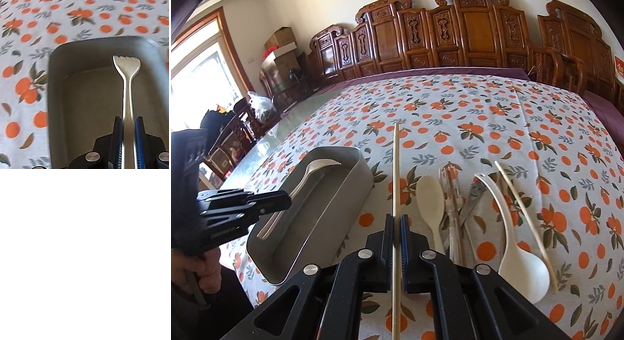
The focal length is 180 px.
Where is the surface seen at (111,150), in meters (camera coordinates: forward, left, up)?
(0.089, -0.013, -0.035)

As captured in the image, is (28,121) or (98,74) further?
(98,74)

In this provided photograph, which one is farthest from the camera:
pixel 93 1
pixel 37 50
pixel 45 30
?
pixel 93 1

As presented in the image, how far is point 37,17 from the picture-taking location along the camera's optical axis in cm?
33.1

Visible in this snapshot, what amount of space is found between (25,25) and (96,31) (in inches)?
5.57

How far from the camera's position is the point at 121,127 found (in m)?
0.11

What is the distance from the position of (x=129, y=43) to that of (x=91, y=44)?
0.149ft

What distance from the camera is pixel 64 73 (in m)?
0.23

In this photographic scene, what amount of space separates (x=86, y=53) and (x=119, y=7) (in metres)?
0.17

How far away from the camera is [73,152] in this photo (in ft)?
0.59

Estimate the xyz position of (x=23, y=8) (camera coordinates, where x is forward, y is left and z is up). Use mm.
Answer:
(359, 146, 164)

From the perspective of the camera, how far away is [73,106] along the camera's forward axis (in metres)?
0.21

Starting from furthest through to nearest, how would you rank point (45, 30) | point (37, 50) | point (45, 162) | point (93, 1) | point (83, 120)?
point (93, 1) → point (45, 30) → point (37, 50) → point (83, 120) → point (45, 162)

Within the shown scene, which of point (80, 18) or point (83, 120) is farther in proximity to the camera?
point (80, 18)

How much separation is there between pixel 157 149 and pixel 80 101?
0.14 m

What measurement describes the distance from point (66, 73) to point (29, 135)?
91mm

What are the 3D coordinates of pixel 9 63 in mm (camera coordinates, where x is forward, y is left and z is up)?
(266, 122, 31)

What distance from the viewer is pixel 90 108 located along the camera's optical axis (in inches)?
8.25

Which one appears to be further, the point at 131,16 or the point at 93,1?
the point at 93,1

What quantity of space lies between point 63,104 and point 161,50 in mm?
167

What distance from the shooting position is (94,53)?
0.696ft

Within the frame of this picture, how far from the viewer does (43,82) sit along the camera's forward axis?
0.24 m

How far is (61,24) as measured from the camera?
30.8 centimetres
